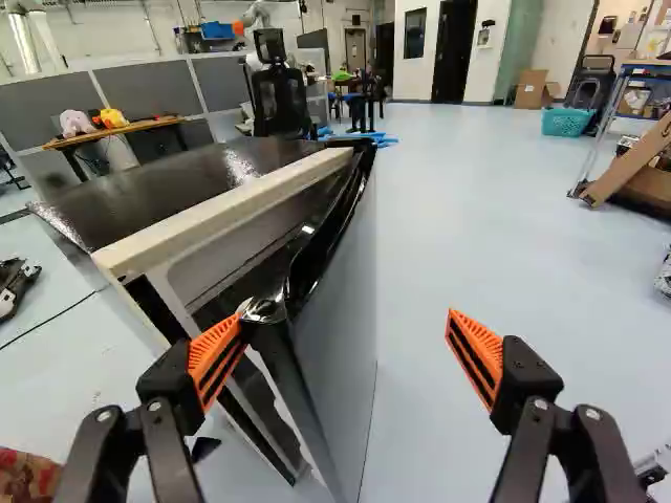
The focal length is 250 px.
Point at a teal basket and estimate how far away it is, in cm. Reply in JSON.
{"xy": [567, 123], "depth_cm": 312.7}
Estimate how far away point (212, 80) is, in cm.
266.9
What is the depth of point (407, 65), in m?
6.763
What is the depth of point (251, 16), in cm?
297.1
